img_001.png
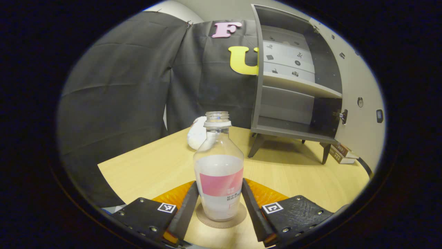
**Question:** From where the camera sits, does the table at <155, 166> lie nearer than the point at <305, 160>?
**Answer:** yes

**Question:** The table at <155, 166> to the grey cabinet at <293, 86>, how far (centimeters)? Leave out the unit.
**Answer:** 68.6

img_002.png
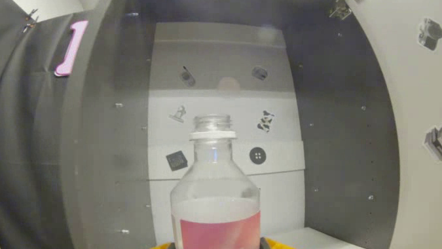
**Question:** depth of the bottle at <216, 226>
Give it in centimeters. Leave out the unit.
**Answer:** 10.3

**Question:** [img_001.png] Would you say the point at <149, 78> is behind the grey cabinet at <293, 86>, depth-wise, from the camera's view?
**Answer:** yes

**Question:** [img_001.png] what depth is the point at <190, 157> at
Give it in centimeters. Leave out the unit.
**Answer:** 43.0

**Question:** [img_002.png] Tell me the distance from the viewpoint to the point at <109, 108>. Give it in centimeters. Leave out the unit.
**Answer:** 22.2

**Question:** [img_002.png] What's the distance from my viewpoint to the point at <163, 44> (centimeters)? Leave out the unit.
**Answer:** 54.5

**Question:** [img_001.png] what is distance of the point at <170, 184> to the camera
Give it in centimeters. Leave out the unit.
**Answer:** 26.6

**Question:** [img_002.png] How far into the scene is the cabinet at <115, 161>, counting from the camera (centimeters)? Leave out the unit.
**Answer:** 23.0

